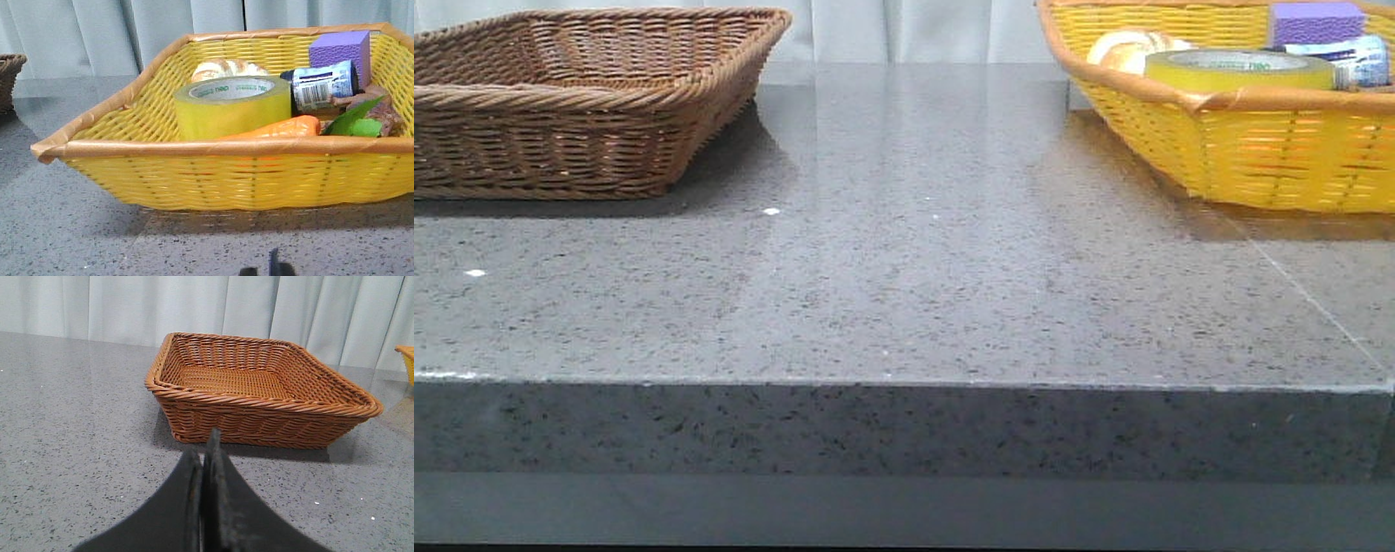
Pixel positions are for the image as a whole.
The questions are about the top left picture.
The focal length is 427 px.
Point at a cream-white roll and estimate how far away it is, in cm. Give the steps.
Position in the image: (227, 69)
Endpoints: (194, 71), (256, 65)
Apparent span = sqrt((256 - 194)**2 + (71 - 65)**2) = 62 px
Real span ~ 7.7 cm
Depth = focal length * real span / apparent span = 427 * 7.7 / 62 = 53.0 cm
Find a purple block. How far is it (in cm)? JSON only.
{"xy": [340, 49], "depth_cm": 48.0}
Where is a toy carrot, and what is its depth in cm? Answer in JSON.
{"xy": [274, 127], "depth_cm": 33.0}
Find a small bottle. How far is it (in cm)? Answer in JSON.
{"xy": [318, 84], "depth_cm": 43.7}
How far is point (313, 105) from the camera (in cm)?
45.1
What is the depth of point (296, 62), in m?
0.59
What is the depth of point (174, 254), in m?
0.27
